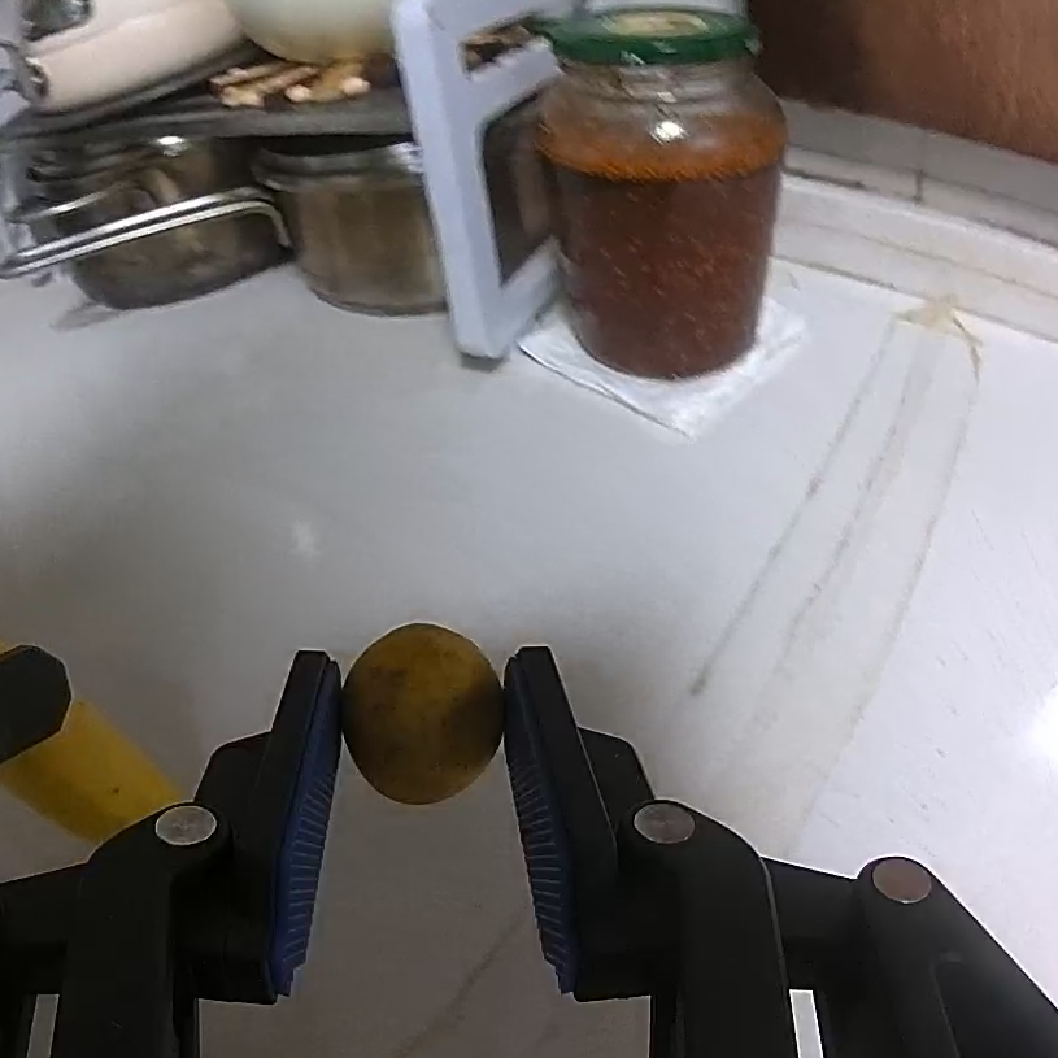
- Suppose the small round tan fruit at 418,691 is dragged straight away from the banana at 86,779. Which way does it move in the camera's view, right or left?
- Right
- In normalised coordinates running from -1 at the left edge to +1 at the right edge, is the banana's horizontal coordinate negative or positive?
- Negative
